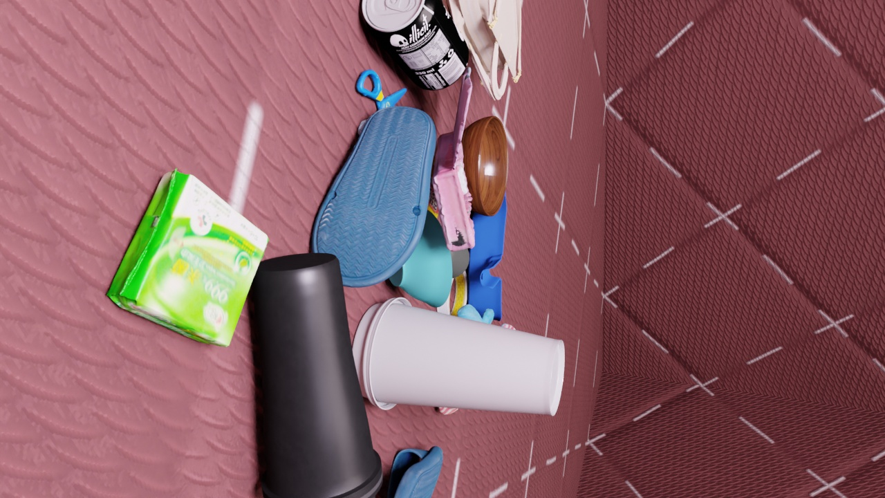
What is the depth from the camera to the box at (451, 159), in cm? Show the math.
Edge pixels: (465, 71), (468, 249)
Physical span across the line of sight ≈ 21.0 cm
Apparent span = √((468 - 465)² + (249 - 71)²) = 178 px
Focal length ≈ 630 px
Distance from the camera = focal length × physical span / apparent span = 630 × 21.0 / 178 = 74.3 cm
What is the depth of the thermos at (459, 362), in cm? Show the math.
Edge pixels: (352, 352), (565, 358)
Physical span across the line of sight ≈ 24.1 cm
Apparent span = √((565 - 352)² + (358 - 352)²) = 213 px
Distance from the camera = focal length × physical span / apparent span = 630 × 24.1 / 213 = 71.3 cm
